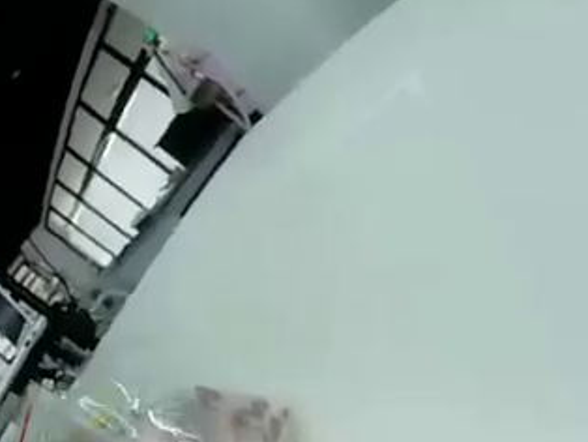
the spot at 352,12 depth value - 2.34 m
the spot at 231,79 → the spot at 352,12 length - 1.03 m
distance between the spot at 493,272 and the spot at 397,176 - 0.12 m
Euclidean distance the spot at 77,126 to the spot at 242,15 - 2.85 m
